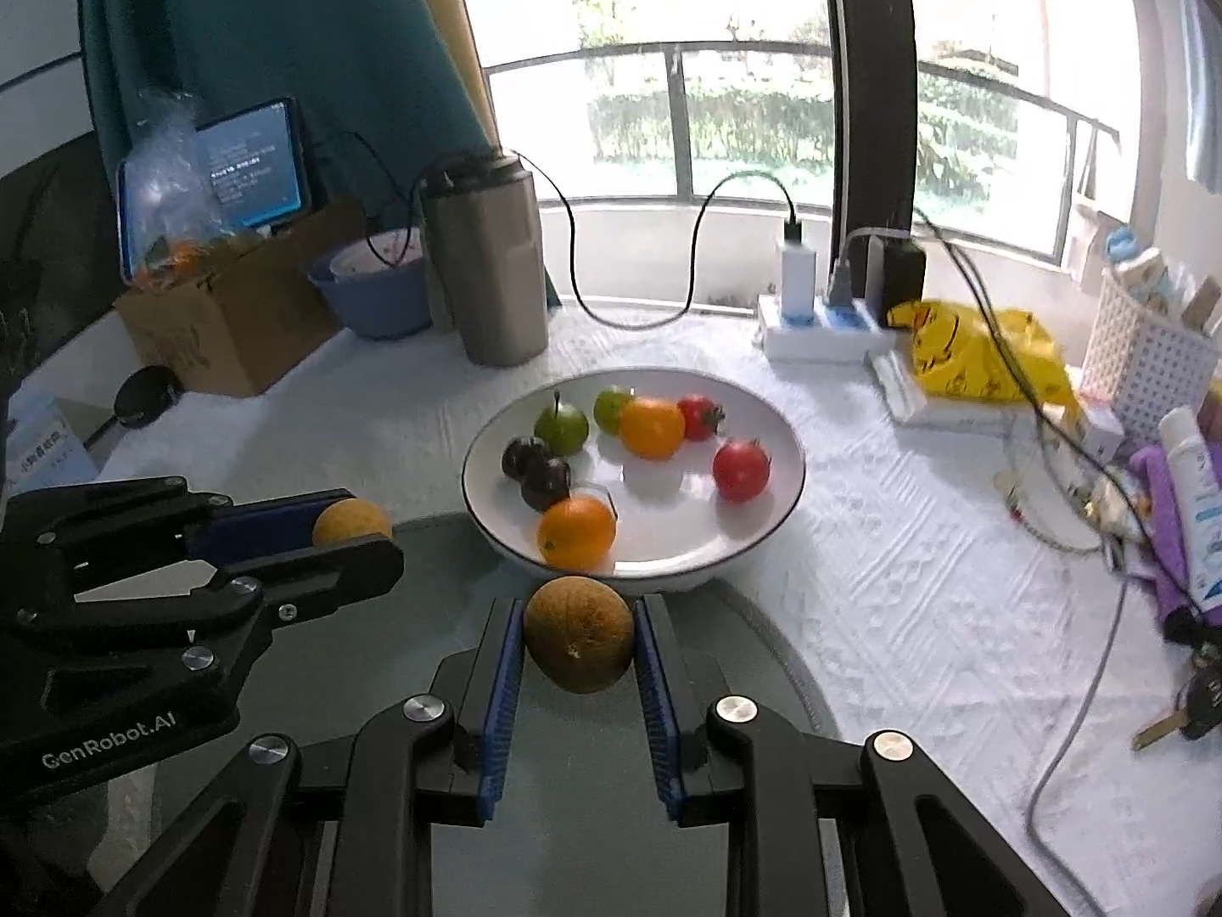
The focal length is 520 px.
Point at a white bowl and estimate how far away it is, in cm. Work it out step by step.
Position in the image: (680, 536)
Endpoints: (462, 481), (804, 481)
Apparent span = 804 - 462 = 342 px
Actual span ≈ 17.1 cm
Distance = focal length · actual span / apparent span = 520 · 17.1 / 342 = 26.0 cm
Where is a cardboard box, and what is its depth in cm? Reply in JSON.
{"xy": [232, 329], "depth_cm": 39.0}
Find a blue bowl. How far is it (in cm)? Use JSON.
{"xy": [383, 302], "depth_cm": 43.9}
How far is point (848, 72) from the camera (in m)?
0.304
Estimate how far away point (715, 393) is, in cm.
30.9
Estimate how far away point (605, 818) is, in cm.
15.7
